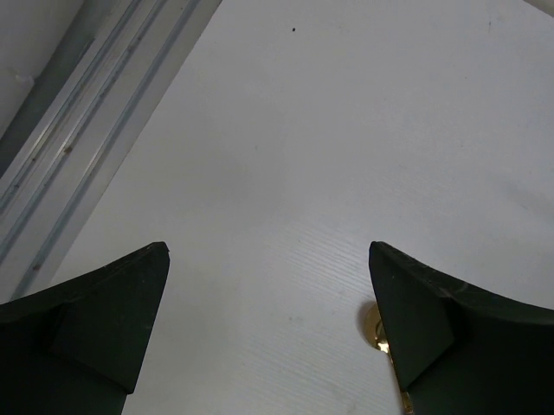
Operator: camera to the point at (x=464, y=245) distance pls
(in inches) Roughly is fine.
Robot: 14 in
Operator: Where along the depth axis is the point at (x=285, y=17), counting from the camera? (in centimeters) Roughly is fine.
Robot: 37 cm
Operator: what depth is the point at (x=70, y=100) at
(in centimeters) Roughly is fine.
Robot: 34 cm
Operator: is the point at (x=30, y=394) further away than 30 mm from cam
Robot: yes
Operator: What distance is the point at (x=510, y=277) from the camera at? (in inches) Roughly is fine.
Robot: 14 in
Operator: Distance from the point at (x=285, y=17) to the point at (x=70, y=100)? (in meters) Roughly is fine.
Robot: 0.24 m
